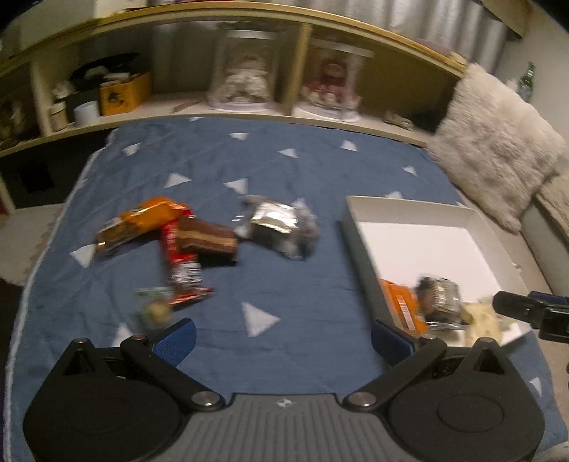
The brown bar at (210, 242) is at a depth of 12 inches.
Measured from the camera, the closer of the small sweet at (156, 309) and the blue quilt at (221, 170) is the small sweet.
The orange bar at (142, 220) appears at a camera distance of 11 inches.
From the lens, the spot at (270, 240) is about 14 inches away.
Measured from the camera, the silver pouch at (277, 223) is 13 inches away.
distance from the red wrapper at (181, 269) to the spot at (244, 93) is roughly 20 inches
